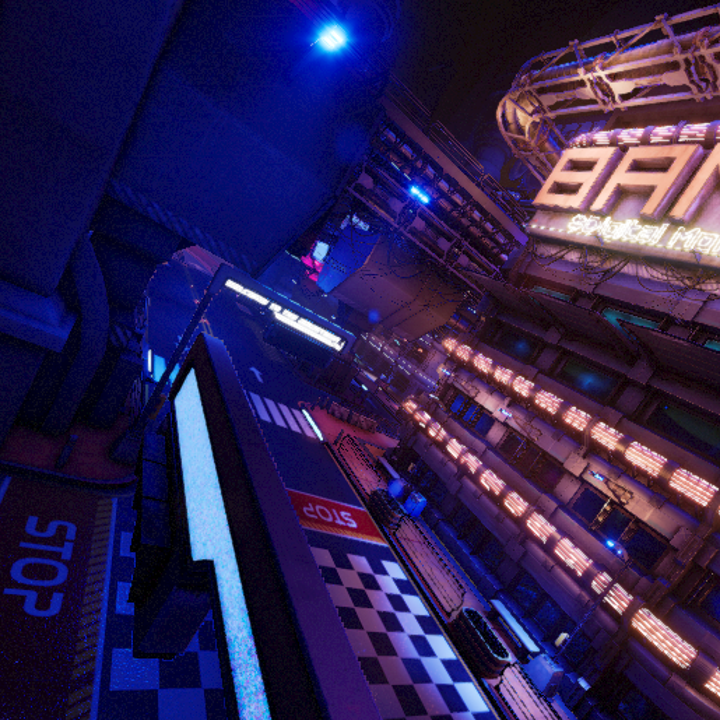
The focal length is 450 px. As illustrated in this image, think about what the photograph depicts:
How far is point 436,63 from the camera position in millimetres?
77118

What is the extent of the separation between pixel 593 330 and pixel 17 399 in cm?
2040

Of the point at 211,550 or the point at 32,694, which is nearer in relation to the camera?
the point at 211,550

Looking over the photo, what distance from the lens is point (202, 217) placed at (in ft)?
47.7

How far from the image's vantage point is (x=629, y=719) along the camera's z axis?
46.9 ft

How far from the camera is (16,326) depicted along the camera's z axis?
11117 millimetres

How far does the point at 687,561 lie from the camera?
14.0m

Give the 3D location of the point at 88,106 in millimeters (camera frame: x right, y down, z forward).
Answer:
(-5930, -5509, 10602)

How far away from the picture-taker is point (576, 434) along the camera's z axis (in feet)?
63.8

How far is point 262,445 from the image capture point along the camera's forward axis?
3373 mm

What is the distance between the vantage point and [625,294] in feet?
66.7

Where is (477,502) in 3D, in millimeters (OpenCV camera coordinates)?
(5990, 7295, 21952)

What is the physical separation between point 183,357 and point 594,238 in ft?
78.5

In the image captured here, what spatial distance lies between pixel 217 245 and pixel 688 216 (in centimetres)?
1840

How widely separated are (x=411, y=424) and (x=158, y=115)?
21355 millimetres

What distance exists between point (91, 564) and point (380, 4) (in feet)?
212

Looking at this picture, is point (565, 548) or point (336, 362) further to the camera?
point (336, 362)

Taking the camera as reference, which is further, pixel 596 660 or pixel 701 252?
pixel 701 252

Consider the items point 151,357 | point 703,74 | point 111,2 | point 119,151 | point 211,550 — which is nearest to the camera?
point 211,550

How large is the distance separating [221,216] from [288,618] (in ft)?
46.6

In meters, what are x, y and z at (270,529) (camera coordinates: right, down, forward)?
(-0.48, 0.93, 2.42)

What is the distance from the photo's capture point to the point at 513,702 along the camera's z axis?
13.7 metres

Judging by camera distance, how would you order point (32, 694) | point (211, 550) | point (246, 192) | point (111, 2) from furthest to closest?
1. point (246, 192)
2. point (111, 2)
3. point (32, 694)
4. point (211, 550)
